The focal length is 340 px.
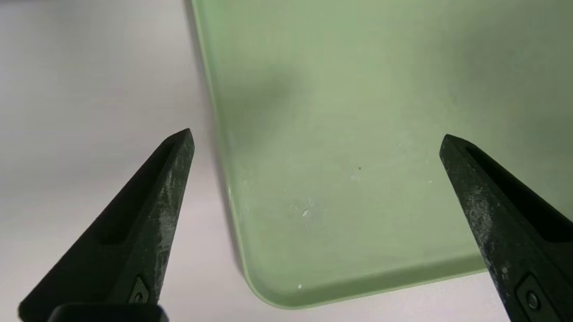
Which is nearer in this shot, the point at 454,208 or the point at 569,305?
the point at 569,305

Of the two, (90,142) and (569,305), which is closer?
(569,305)

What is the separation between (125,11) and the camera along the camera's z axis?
205mm

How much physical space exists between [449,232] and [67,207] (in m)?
0.263

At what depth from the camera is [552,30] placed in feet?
0.737

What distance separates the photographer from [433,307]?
0.252 m

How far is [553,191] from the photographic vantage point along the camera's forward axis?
243 mm

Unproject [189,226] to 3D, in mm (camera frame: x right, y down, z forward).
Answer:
(-65, 45, 229)

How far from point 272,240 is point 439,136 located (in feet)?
0.447

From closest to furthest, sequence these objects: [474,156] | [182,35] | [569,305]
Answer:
[569,305] < [474,156] < [182,35]

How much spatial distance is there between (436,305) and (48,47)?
31.8 cm

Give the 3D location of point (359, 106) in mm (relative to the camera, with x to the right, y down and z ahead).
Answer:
(49, -36, 223)

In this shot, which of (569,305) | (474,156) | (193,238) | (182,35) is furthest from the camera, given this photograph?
(193,238)

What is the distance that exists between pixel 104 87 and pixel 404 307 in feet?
0.848

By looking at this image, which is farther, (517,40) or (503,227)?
(517,40)

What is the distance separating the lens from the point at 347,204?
0.233 meters

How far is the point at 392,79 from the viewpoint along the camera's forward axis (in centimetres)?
22.2

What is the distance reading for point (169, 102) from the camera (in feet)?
0.707

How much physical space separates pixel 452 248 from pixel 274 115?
161 mm

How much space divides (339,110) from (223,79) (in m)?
0.078

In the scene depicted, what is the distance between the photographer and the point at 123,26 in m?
0.207

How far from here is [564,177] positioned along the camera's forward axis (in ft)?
0.794

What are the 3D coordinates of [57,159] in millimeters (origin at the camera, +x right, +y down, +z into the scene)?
(-147, -1, 216)
